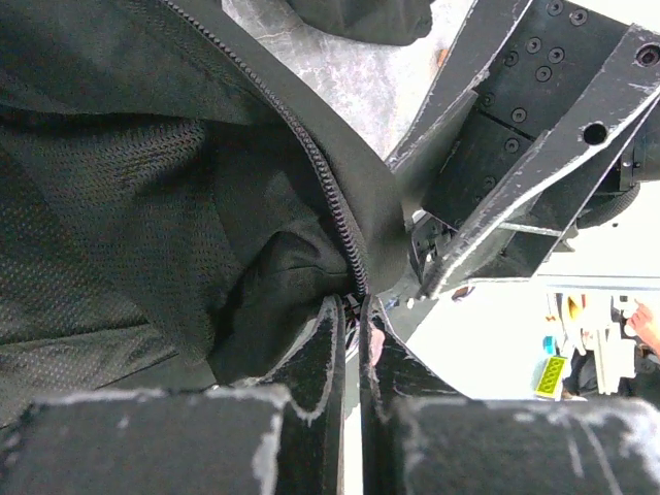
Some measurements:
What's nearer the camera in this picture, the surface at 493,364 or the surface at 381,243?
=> surface at 381,243
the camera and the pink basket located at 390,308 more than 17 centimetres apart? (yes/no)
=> Can't see any pink basket.
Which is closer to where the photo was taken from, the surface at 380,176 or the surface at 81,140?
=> surface at 380,176
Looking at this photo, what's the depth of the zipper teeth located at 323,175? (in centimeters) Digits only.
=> 13.2
